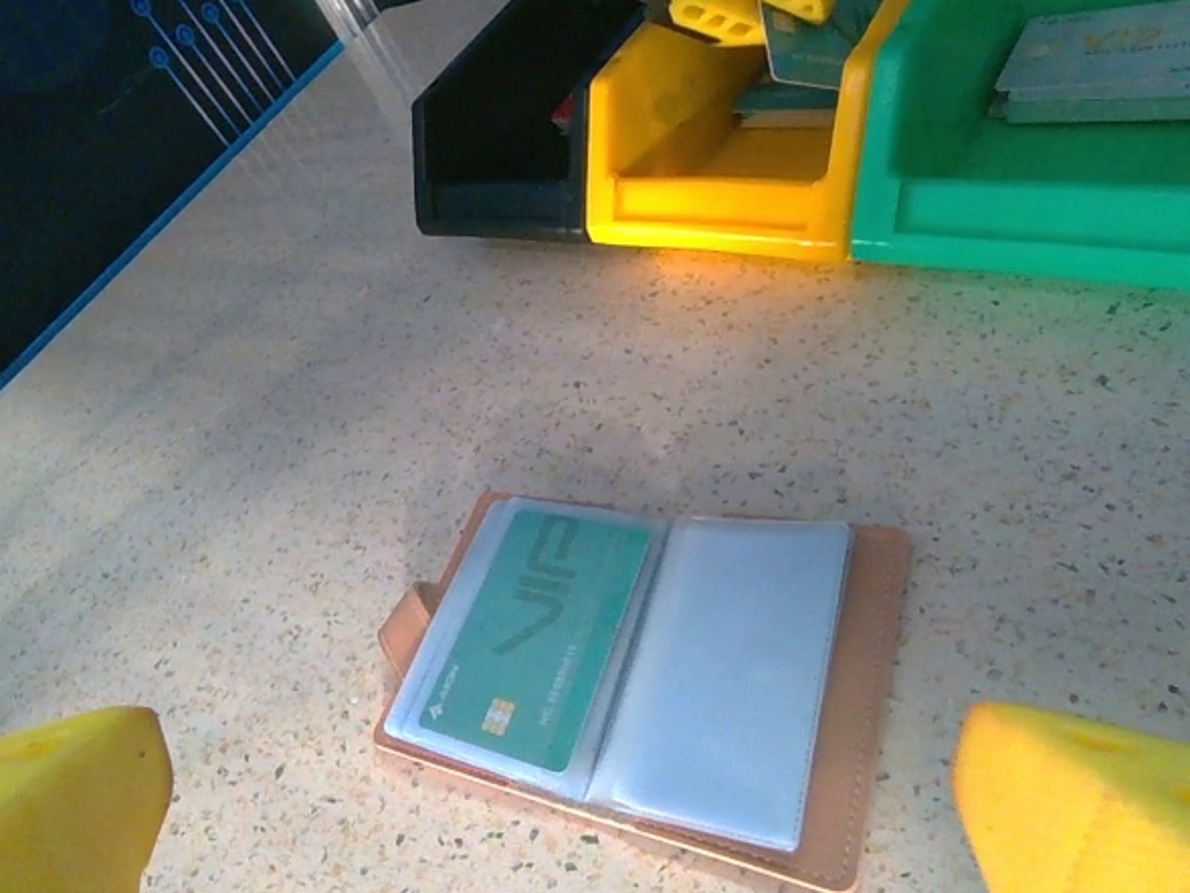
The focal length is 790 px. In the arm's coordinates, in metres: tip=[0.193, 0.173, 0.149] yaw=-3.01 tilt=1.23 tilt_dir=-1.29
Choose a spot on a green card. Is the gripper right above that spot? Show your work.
Green card: pixel (528, 649)
Where the gripper would land: below the image
Error right in the image ≈ -0.065 m
Error up in the image ≈ 0.090 m
Image right, in the arm's axes = (cos(yaw), sin(yaw)) = (cos(-3.01), sin(-3.01)) = (-0.991, -0.131)
Image up, in the arm's axes = (-sin(yaw), cos(yaw)) = (0.131, -0.991)
Move = error right × image right + error up × image up = -0.065 × (-0.991, -0.131) + 0.090 × (0.131, -0.991) = (0.076, -0.081) m
Goal = tip + move = (0.193, 0.173) + (0.076, -0.081) = (0.269, 0.092) m
Distance to move = √(0.076² + (-0.081)²) = 0.111 m
Lined up (within 0.02 m)? 0.111 ≥ 0.02, so no
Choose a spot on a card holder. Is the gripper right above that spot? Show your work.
Card holder: pixel (881, 710)
Where the gripper would land: below the image
Error right in the image ≈ 0.036 m
Error up in the image ≈ 0.056 m
Image right, in the arm's axes = (cos(yaw), sin(yaw)) = (cos(-3.01), sin(-3.01)) = (-0.991, -0.131)
Image up, in the arm's axes = (-sin(yaw), cos(yaw)) = (0.131, -0.991)
Move = error right × image right + error up × image up = 0.036 × (-0.991, -0.131) + 0.056 × (0.131, -0.991) = (-0.028, -0.060) m
Goal = tip + move = (0.193, 0.173) + (-0.028, -0.060) = (0.165, 0.113) m
Distance to move = √((-0.028)² + (-0.060)²) = 0.066 m
Lined up (within 0.02 m)? 0.066 ≥ 0.02, so no
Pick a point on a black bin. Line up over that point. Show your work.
Black bin: pixel (506, 142)
Where the gripper would land: below the image
Error right in the image ≈ -0.072 m
Error up in the image ≈ 0.401 m
Image right, in the arm's axes = (cos(yaw), sin(yaw)) = (cos(-3.01), sin(-3.01)) = (-0.991, -0.131)
Image up, in the arm's axes = (-sin(yaw), cos(yaw)) = (0.131, -0.991)
Move = error right × image right + error up × image up = -0.072 × (-0.991, -0.131) + 0.401 × (0.131, -0.991) = (0.124, -0.388) m
Goal = tip + move = (0.193, 0.173) + (0.124, -0.388) = (0.317, -0.215) m
Distance to move = √(0.124² + (-0.388)²) = 0.407 m
Lined up before moving (within 0.02 m)? 0.407 ≥ 0.02, so no
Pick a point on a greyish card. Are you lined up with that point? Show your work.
Greyish card: pixel (1089, 63)
Where the gripper would land: below the image
Error right in the image ≈ 0.182 m
Error up in the image ≈ 0.286 m
Image right, in the arm's axes = (cos(yaw), sin(yaw)) = (cos(-3.01), sin(-3.01)) = (-0.991, -0.131)
Image up, in the arm's axes = (-sin(yaw), cos(yaw)) = (0.131, -0.991)
Move = error right × image right + error up × image up = 0.182 × (-0.991, -0.131) + 0.286 × (0.131, -0.991) = (-0.143, -0.307) m
Goal = tip + move = (0.193, 0.173) + (-0.143, -0.307) = (0.050, -0.134) m
Distance to move = √((-0.143)² + (-0.307)²) = 0.339 m
Lined up (within 0.02 m)? 0.339 ≥ 0.02, so no
